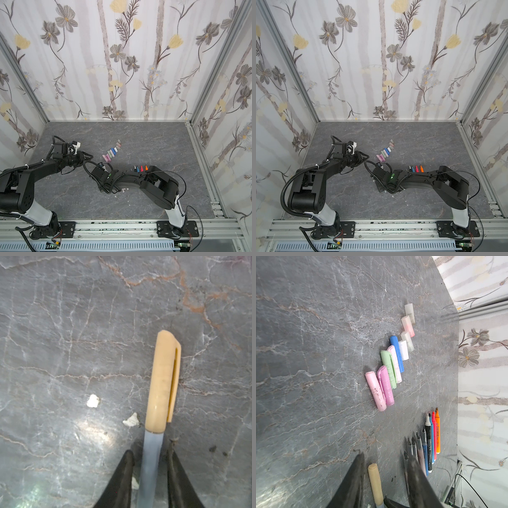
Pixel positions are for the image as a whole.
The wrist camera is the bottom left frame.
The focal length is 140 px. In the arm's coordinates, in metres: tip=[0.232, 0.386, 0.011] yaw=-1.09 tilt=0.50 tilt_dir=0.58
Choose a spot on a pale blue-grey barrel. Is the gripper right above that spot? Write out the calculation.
Pale blue-grey barrel: pixel (149, 463)
Where the gripper would land: (148, 459)
Offset right in the image ≈ 0.002 m
Offset up in the image ≈ 0.002 m
Image right, in the arm's axes = (cos(yaw), sin(yaw)) = (cos(-1.09), sin(-1.09)) = (0.462, -0.887)
Image up, in the arm's axes = (-sin(yaw), cos(yaw)) = (0.887, 0.462)
Move = offset right * image right + offset up * image up = 0.002 * (0.462, -0.887) + 0.002 * (0.887, 0.462) = (0.003, -0.001) m
Goal = tip + move = (0.232, 0.386) + (0.003, -0.001) = (0.235, 0.385) m
Length of the move = sqrt(0.003^2 + (-0.001)^2) = 0.003 m
Lined up (within 0.02 m)? 0.003 < 0.02, so yes
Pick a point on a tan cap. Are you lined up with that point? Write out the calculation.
Tan cap: pixel (162, 379)
Where the gripper would land: (148, 459)
Offset right in the image ≈ 0.009 m
Offset up in the image ≈ 0.049 m
Image right, in the arm's axes = (cos(yaw), sin(yaw)) = (cos(-1.09), sin(-1.09)) = (0.462, -0.887)
Image up, in the arm's axes = (-sin(yaw), cos(yaw)) = (0.887, 0.462)
Move = offset right * image right + offset up * image up = 0.009 * (0.462, -0.887) + 0.049 * (0.887, 0.462) = (0.048, 0.015) m
Goal = tip + move = (0.232, 0.386) + (0.048, 0.015) = (0.280, 0.401) m
Length of the move = sqrt(0.048^2 + 0.015^2) = 0.050 m
Lined up (within 0.02 m)? 0.050 >= 0.02, so no
